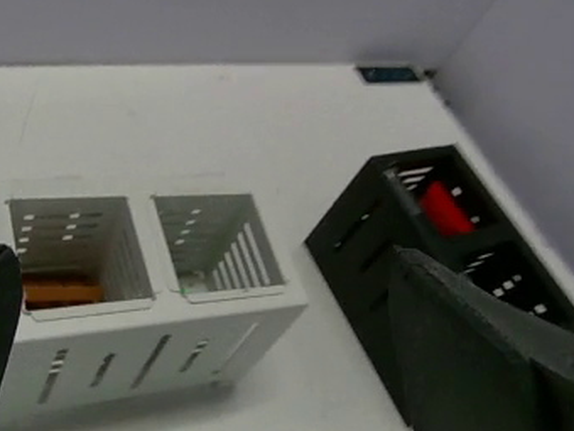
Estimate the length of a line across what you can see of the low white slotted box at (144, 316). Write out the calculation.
Physical span ≈ 14.7 cm
Endpoints: (133, 181), (151, 391)
Span in the image = √((151 - 133)² + (391 - 181)²) = 211 px
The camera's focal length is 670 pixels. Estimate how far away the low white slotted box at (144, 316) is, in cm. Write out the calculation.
Distance from the camera = focal length · physical span / span in the image = 670 · 14.7 / 211 = 46.7 cm
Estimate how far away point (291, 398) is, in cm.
52.8
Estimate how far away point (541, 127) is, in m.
0.83
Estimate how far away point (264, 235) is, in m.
0.45
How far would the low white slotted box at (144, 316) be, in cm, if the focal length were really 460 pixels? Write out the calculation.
Distance from the camera = focal length · physical span / span in the image = 460 · 14.7 / 211 = 32.0 cm
